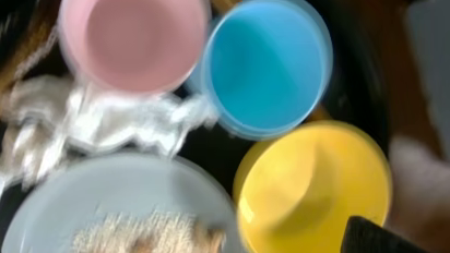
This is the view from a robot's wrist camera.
In the camera view, which side of the foil wrapper at pixel (69, 118), right or left, faces away from the gripper? left
If the items were numbered upward starting from the bottom of the picture, which of the close pink cup at pixel (134, 3) or the foil wrapper at pixel (69, 118) gets the smaller number? the foil wrapper
Reading the picture downward from its upper edge, which comes last, the close pink cup at pixel (134, 3) or the foil wrapper at pixel (69, 118)? the foil wrapper
